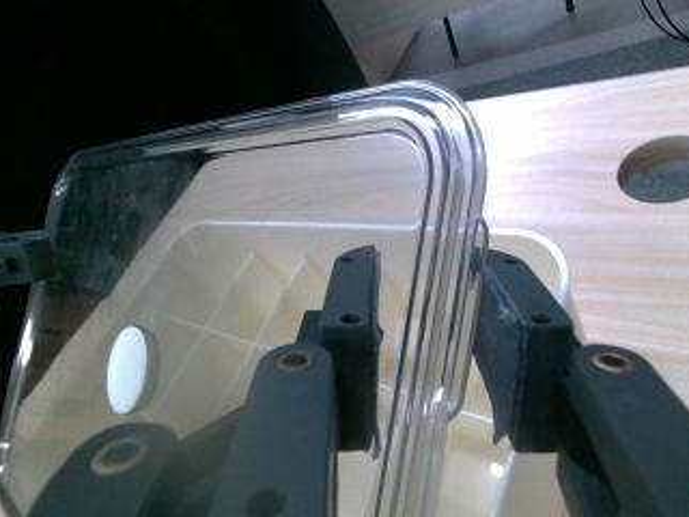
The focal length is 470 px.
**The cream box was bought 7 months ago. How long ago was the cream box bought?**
The cream box was bought 7 months ago.

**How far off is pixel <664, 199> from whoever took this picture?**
About 0.235 metres

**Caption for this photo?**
Gripper holding a clear plastic lid

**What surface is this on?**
A light wood-grain table

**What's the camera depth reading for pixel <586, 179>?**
About 0.267 metres

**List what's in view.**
Clear lid, cream divided box, gripper fingers, table

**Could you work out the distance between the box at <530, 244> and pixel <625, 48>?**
About 1.396 metres

